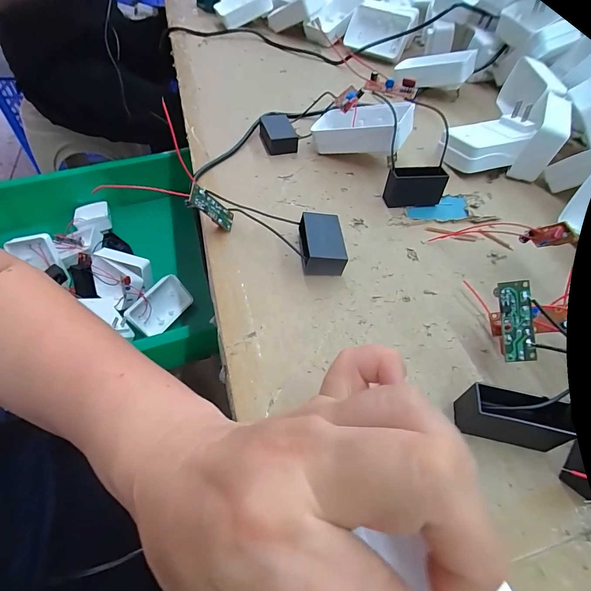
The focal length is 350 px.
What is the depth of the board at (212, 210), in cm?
26.4
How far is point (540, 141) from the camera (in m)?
0.33
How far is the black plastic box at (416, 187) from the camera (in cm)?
30.6
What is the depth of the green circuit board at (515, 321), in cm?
19.2
